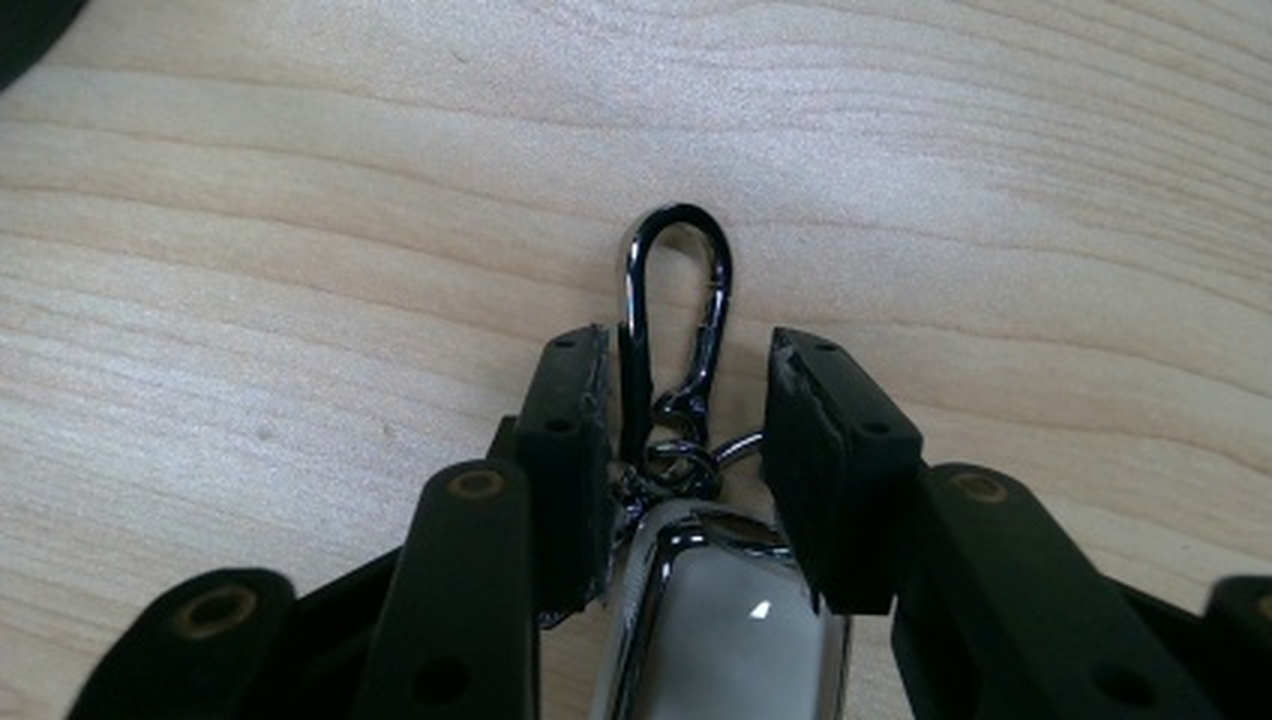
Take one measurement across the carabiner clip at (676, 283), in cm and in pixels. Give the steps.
Actual size ~ 3.6 cm
Edge pixels: (664, 423), (684, 205)
Size in the image = sqrt((684 - 664)**2 + (423 - 205)**2) = 219 px
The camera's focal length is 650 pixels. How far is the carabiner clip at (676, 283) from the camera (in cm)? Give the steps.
Depth = focal length * actual size / size in the image = 650 * 3.6 / 219 = 10.7 cm
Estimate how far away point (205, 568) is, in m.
0.11
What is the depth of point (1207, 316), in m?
0.12
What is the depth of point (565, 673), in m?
0.11
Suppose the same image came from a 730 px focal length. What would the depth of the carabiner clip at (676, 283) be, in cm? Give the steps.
Depth = focal length * actual size / size in the image = 730 * 3.6 / 219 = 12.0 cm
